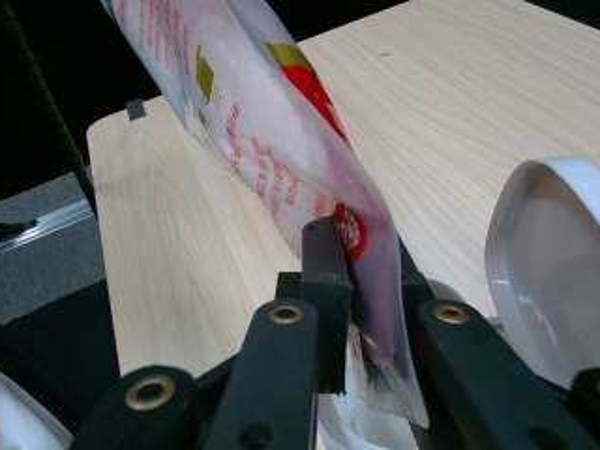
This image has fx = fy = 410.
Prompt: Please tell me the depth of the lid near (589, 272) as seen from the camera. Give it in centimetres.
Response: 11.4 cm

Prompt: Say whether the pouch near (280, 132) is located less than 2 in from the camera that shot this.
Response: No

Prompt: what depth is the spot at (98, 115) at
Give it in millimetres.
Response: 1180 mm

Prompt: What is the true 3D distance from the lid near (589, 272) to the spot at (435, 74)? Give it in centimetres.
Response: 40.1 cm

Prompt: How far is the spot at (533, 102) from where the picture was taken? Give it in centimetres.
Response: 40.1 cm

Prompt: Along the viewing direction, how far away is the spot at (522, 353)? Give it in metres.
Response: 0.152 m

